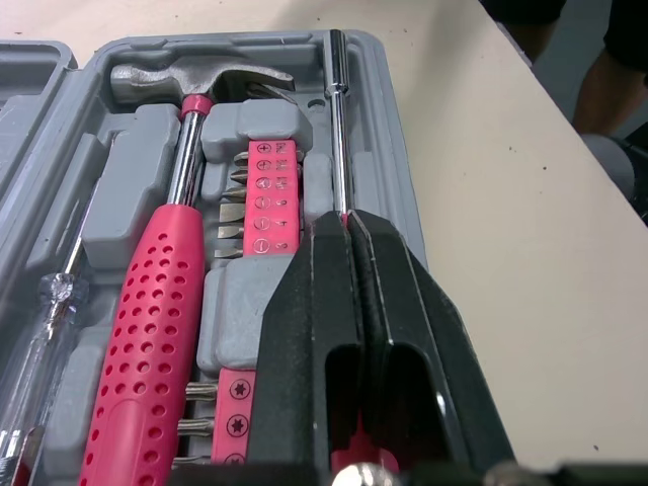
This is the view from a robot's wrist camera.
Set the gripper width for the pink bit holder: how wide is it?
1.5 centimetres
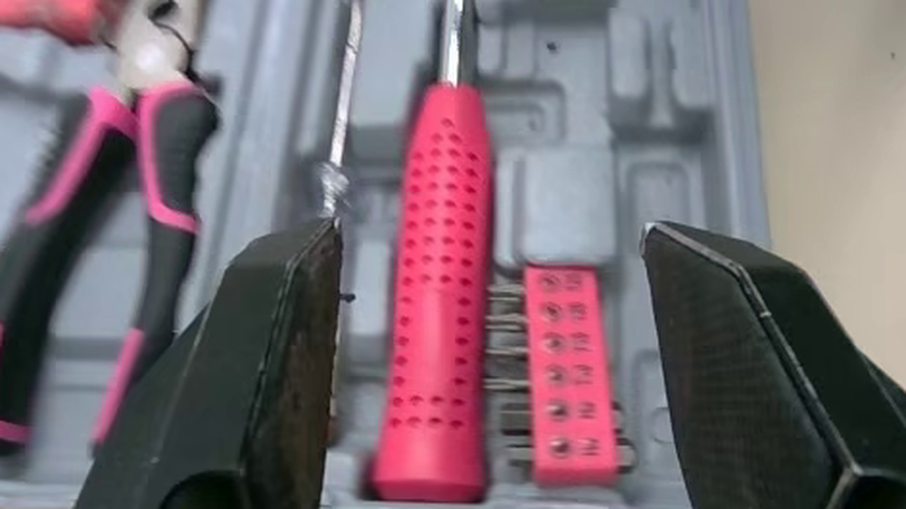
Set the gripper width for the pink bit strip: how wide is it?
1.7 centimetres
